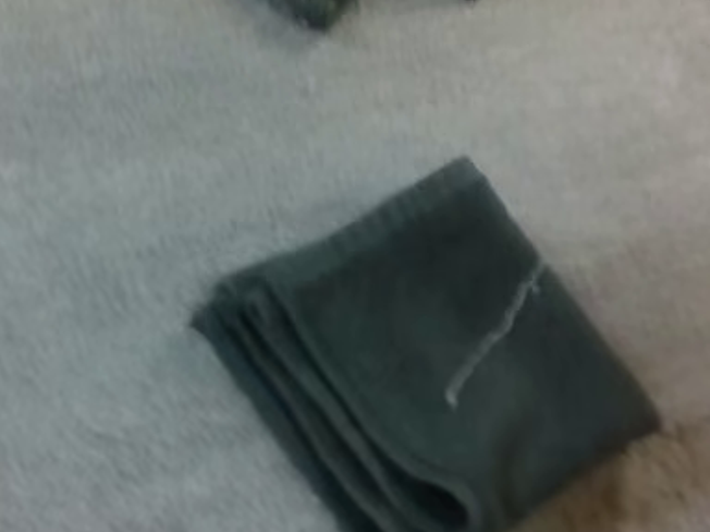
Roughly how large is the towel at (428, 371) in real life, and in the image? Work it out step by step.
Actual span ~ 13.0 cm
Edge pixels: (331, 235), (529, 511)
Span in pixels = sqrt((529 - 331)**2 + (511 - 235)**2) = 340 px
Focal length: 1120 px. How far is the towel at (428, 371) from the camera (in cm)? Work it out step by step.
Depth = focal length * actual span / span in pixels = 1120 * 13.0 / 340 = 42.8 cm
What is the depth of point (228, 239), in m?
0.428
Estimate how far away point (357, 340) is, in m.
0.417
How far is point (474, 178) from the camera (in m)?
0.480
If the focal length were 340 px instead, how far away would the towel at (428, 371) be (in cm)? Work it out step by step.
Depth = focal length * actual span / span in pixels = 340 * 13.0 / 340 = 13.0 cm
